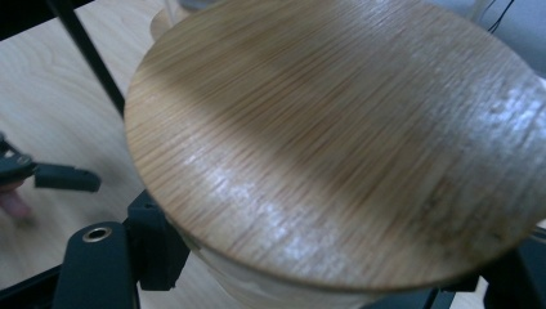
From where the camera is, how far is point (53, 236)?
0.22 metres

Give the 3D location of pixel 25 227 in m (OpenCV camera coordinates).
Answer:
(-0.199, 0.059, 0.224)

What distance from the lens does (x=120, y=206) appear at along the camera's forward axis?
234 mm

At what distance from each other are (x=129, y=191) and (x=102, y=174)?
33 millimetres

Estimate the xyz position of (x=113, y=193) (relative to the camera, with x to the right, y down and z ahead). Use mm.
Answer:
(-136, 34, 240)

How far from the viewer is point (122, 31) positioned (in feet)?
1.21

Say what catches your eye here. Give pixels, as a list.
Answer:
- round wooden lid [335, 142]

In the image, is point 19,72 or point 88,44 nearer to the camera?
point 88,44

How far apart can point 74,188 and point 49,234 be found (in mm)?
49

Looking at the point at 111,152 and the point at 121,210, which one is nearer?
the point at 121,210

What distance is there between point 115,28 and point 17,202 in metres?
0.27

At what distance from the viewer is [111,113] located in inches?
11.39

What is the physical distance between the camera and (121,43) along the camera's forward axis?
1.164 feet

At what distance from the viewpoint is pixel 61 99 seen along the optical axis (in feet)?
0.98

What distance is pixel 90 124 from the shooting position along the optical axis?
0.28m

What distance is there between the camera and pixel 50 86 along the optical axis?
311 mm

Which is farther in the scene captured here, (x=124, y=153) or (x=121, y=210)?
(x=124, y=153)

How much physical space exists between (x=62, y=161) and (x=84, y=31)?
13.2cm
